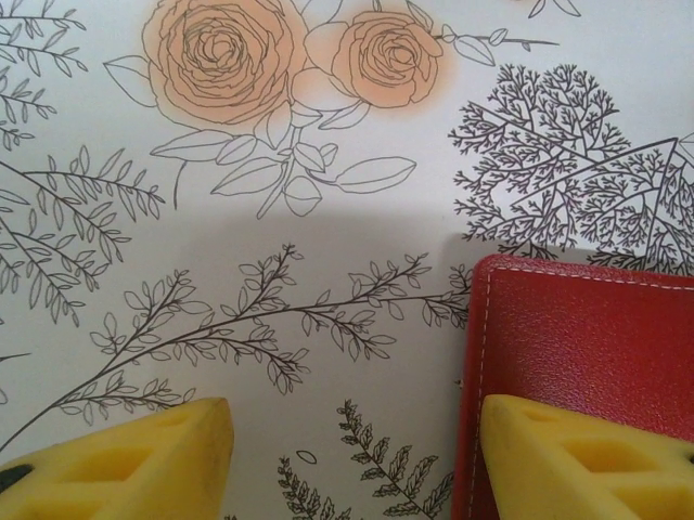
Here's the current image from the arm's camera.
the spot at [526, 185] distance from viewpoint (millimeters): 108
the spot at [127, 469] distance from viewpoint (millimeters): 73
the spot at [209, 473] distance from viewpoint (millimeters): 80
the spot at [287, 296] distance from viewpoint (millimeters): 102
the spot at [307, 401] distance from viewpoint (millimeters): 101
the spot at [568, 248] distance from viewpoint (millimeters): 108
